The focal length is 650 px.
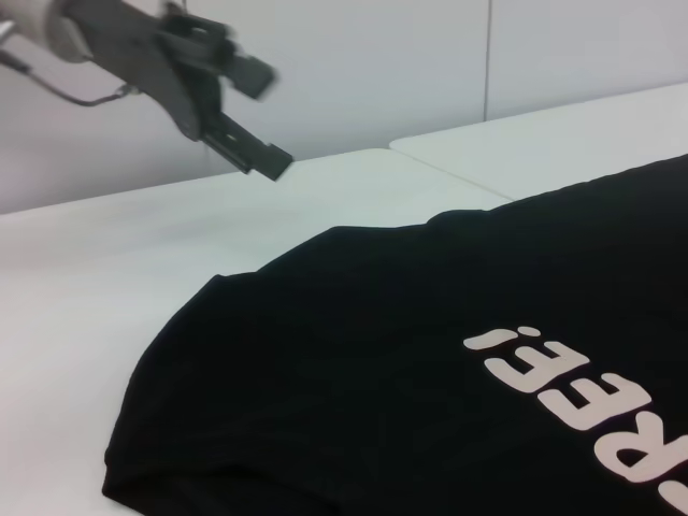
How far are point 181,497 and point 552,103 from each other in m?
0.846

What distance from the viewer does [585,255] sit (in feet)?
1.616

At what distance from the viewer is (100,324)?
44.6cm

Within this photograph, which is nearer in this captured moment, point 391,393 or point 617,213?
point 391,393

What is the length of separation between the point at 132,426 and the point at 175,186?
426mm

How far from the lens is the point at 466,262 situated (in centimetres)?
48.6

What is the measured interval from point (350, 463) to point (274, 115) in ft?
1.904

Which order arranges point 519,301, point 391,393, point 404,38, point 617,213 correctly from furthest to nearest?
point 404,38, point 617,213, point 519,301, point 391,393

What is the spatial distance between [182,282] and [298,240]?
0.109 m

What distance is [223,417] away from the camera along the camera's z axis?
33.7 centimetres

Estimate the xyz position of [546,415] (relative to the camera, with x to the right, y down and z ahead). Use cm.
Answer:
(9.8, 7.8, 32.8)

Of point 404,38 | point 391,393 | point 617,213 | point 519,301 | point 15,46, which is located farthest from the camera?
point 404,38

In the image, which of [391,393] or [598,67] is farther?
[598,67]

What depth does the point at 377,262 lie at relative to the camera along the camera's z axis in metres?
0.491

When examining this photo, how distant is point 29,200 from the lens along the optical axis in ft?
2.394

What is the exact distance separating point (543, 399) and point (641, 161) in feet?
1.495

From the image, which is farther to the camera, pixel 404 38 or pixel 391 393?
pixel 404 38

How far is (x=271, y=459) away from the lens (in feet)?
1.010

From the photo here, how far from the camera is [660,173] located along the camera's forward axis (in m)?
0.653

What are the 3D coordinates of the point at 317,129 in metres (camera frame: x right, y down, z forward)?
(-0.042, -0.166, 0.836)

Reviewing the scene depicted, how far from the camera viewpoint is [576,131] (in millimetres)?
836

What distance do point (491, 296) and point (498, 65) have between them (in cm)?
56.3

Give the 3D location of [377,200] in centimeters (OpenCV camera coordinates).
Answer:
(2.7, -5.8, 64.1)
